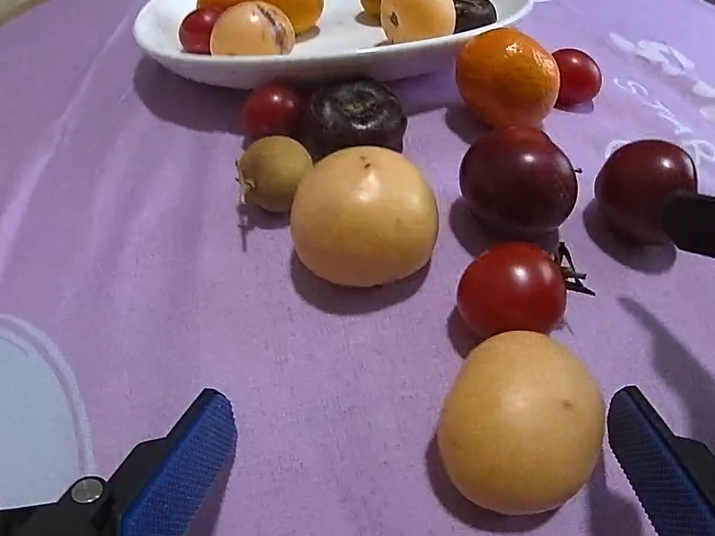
### open gripper how much for the large yellow fruit? No need to be exact. Say it as you would aloud.
four centimetres

### Which one is more distant from the lens: the large yellow fruit or the white oval bowl?
the white oval bowl

### How far from the camera would you say the red tomato is? No need to be exact. Say it as you would aloud.
twelve centimetres

